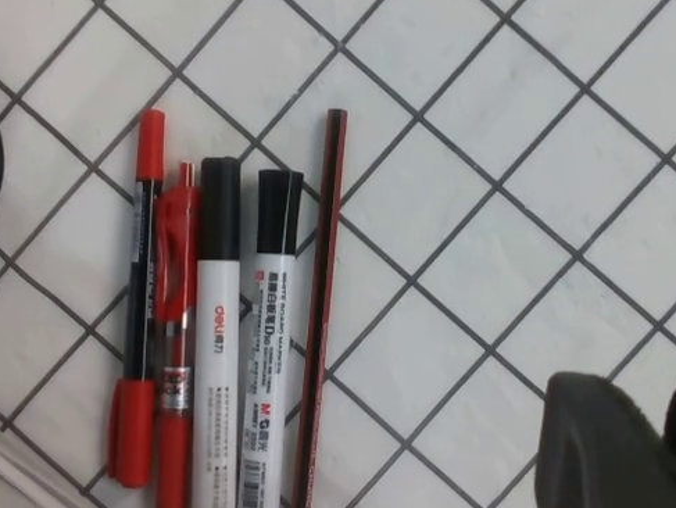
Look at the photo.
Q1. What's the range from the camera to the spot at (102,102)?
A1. Approx. 12.5 inches.

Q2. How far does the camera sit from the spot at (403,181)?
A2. Approx. 12.5 inches.

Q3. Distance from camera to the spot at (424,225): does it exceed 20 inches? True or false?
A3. False.

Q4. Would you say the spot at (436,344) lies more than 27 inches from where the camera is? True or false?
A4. False.

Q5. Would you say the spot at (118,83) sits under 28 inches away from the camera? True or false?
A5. True.

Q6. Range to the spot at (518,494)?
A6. Approx. 12.4 inches.

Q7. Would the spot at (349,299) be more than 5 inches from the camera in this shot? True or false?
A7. True.

